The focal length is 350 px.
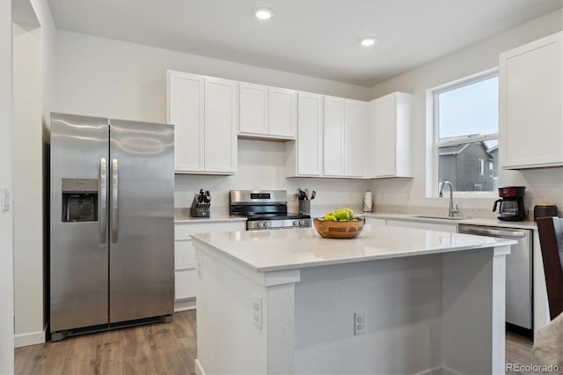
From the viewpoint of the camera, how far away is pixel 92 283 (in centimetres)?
277

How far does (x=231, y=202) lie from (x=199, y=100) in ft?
3.92

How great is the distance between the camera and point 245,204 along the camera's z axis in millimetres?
4125

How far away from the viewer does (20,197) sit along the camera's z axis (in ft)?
8.47

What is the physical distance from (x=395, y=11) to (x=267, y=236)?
2309 millimetres

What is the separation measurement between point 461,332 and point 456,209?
2114mm

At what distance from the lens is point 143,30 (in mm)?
3375

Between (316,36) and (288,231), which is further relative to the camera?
(316,36)

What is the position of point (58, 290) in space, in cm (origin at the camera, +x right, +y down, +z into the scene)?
(-171, 79, 267)

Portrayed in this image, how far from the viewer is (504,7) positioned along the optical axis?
115 inches

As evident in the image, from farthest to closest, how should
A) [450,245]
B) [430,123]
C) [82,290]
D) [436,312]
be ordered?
[430,123] → [82,290] → [436,312] → [450,245]

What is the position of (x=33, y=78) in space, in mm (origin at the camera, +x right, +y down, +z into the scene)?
(-1876, -823, 2631)

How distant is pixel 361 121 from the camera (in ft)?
15.3

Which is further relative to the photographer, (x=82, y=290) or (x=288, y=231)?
(x=82, y=290)

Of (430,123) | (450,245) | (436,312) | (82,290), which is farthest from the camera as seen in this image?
(430,123)

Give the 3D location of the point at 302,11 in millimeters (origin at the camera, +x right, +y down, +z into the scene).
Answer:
(178, -1518, 2990)

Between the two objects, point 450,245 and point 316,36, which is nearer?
point 450,245

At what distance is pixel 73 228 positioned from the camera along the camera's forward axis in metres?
2.72

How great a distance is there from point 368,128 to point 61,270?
12.5ft

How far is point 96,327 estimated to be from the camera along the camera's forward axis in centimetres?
286

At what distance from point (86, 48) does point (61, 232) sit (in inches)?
76.7

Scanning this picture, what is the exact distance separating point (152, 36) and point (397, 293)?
3.28 metres

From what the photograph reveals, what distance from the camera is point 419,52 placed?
3.85 m
